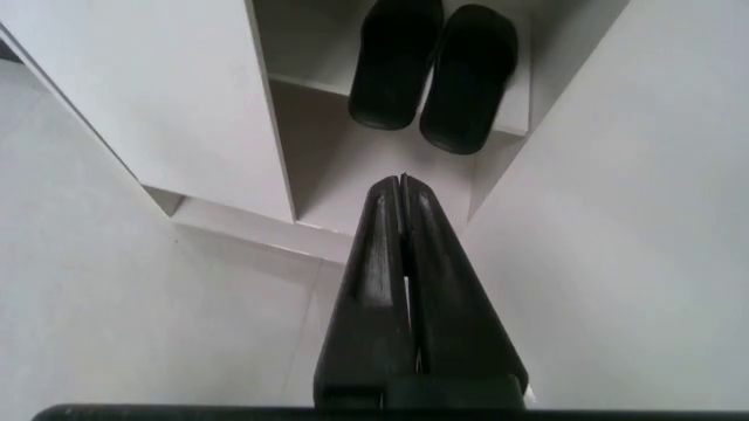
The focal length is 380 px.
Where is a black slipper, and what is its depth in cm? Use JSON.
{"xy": [402, 27], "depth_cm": 41.6}
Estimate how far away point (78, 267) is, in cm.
66.2
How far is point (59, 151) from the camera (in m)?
0.790
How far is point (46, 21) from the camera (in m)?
0.392
